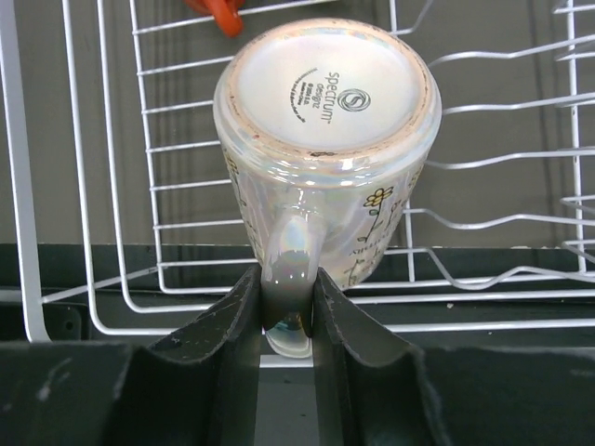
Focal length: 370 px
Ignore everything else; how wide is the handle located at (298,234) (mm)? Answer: 19
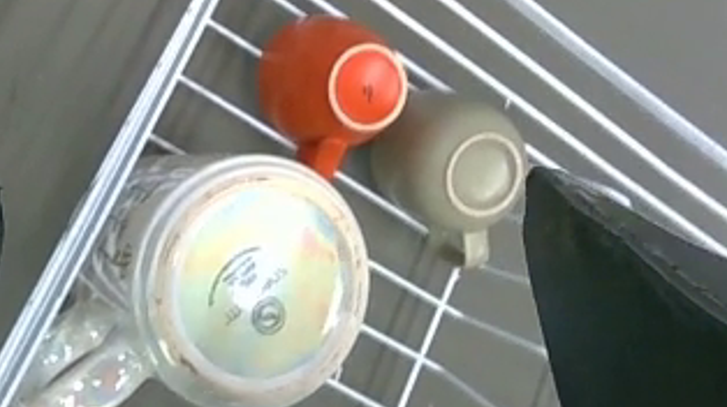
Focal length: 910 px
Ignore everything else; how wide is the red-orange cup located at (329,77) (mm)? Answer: 64
